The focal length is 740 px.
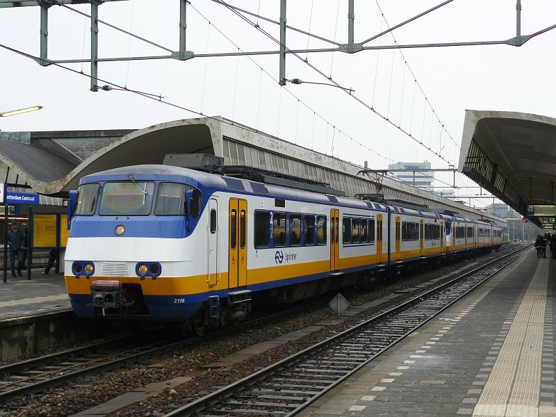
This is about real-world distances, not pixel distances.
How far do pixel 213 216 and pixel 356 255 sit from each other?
403 inches

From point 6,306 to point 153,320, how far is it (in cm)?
403

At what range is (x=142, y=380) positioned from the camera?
10148 millimetres

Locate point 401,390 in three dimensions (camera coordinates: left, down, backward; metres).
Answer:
(-1.50, 2.20, -9.01)

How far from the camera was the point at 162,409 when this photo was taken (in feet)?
27.6

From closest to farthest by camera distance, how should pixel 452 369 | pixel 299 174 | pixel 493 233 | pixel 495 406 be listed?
pixel 495 406
pixel 452 369
pixel 299 174
pixel 493 233

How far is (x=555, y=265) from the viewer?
135ft

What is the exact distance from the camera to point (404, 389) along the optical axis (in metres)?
9.05

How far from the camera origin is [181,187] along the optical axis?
12180mm

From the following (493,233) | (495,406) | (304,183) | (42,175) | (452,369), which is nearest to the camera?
(495,406)

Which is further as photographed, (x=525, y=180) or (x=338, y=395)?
(x=525, y=180)

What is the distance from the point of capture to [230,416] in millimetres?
8109

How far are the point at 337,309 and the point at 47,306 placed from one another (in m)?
6.51

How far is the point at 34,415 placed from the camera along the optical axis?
8.23 meters

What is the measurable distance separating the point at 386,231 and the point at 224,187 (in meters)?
13.8

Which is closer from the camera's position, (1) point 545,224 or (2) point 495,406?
(2) point 495,406

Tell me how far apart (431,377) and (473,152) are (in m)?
21.0

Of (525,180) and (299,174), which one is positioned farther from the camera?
(525,180)

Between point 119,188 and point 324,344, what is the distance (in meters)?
4.39

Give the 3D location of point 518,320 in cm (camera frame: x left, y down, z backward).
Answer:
(-507, 237, -1569)

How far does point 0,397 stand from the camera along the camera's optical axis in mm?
8875

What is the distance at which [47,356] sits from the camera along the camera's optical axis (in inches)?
455

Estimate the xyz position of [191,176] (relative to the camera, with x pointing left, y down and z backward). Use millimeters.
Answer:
(1434, -524, -12312)
